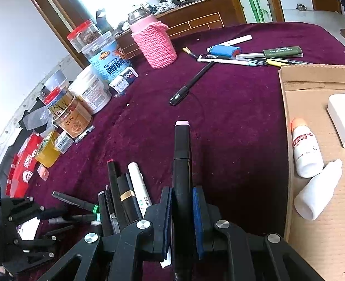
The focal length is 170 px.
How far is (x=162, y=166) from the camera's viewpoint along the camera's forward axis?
218 millimetres

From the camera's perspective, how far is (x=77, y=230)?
0.210 meters

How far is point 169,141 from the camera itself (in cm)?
24.0

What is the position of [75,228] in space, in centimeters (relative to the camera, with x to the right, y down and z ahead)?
(-15.8, 13.8, 21.3)

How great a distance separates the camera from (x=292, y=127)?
0.145 meters

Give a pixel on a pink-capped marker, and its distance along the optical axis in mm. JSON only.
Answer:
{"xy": [182, 172], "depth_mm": 123}

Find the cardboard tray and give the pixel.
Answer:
[344, 225]

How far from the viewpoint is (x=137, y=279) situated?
0.049 meters

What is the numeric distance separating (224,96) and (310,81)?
13.8 cm

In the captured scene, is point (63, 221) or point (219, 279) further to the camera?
point (63, 221)

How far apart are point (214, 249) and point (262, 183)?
10.8cm

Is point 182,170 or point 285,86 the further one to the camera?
point 285,86

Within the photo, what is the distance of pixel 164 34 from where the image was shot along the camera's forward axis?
0.369m

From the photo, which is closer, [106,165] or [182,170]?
[182,170]

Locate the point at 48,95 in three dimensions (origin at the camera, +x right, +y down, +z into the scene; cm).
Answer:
(-30.3, -11.4, 32.4)

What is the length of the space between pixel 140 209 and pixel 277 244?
149mm

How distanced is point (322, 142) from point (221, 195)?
0.420 ft

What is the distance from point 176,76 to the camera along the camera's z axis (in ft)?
1.179

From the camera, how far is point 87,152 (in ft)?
1.084
